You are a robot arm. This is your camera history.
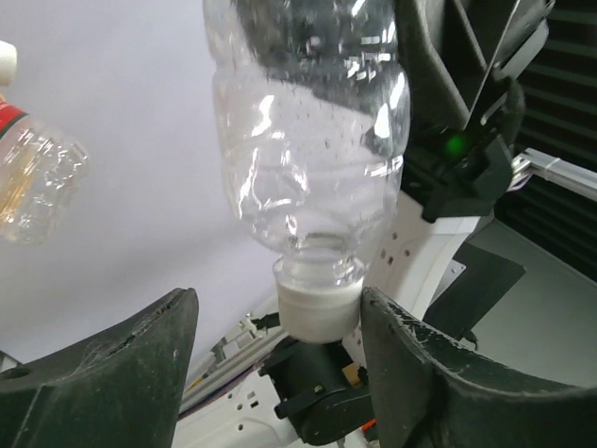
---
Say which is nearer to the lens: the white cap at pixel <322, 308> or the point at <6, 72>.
The white cap at pixel <322, 308>
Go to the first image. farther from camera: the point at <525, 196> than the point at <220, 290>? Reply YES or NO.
YES
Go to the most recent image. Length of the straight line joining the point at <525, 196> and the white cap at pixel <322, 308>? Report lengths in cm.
322.9 cm
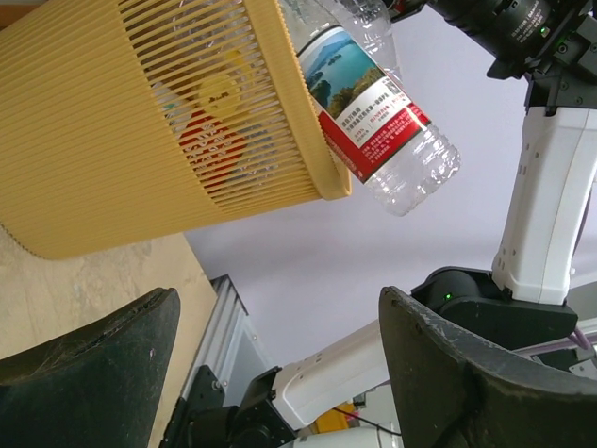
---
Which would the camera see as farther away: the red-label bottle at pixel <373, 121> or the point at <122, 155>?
The point at <122, 155>
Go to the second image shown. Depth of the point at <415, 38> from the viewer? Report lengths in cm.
59.2 cm
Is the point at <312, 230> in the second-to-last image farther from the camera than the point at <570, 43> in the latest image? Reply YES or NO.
NO
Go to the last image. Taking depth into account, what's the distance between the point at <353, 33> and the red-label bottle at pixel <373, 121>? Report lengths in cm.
11.7 cm
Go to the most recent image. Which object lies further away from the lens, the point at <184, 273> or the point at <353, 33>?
The point at <184, 273>
